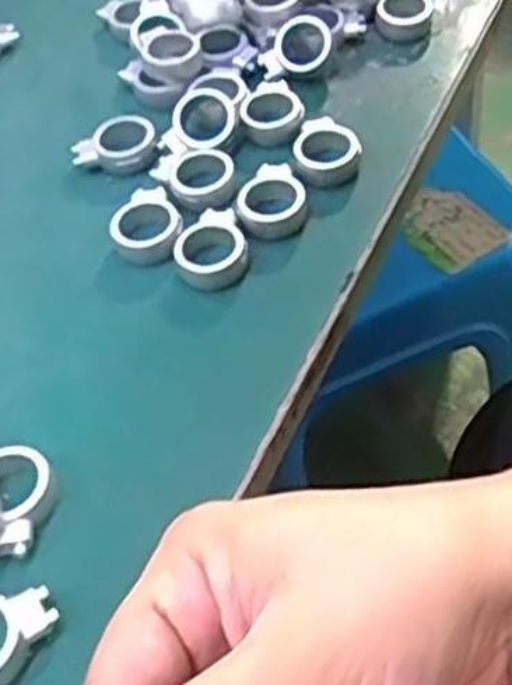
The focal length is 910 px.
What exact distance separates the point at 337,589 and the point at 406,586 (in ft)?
0.048

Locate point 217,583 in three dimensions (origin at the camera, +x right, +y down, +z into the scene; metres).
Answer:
(-0.008, 0.053, 0.206)

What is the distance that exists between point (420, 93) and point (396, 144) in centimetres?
3.5

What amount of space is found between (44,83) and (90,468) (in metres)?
0.206

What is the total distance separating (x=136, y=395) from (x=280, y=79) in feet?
0.521

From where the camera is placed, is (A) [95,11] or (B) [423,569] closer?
(B) [423,569]

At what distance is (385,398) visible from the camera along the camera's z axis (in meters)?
1.070

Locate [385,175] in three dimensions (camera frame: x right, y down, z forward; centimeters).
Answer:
(5.1, -6.6, 35.4)

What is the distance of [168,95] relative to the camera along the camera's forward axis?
38.8cm

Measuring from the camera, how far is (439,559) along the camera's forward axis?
0.196m

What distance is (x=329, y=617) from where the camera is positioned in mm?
188

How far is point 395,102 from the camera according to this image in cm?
37.9

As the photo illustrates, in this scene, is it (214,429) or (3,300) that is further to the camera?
(3,300)

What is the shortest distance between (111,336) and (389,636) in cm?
16.9

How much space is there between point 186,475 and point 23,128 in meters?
0.189

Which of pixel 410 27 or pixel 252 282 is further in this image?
pixel 410 27

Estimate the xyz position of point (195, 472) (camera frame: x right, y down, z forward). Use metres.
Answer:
(-0.019, 0.040, 0.288)

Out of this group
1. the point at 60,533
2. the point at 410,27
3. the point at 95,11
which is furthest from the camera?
the point at 95,11

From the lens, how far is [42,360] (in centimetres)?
32.0

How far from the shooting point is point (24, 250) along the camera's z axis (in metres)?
0.353

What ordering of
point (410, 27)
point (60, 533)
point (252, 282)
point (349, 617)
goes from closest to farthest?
1. point (349, 617)
2. point (60, 533)
3. point (252, 282)
4. point (410, 27)

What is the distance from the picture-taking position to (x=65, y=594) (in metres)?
0.269

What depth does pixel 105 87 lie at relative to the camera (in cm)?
40.9
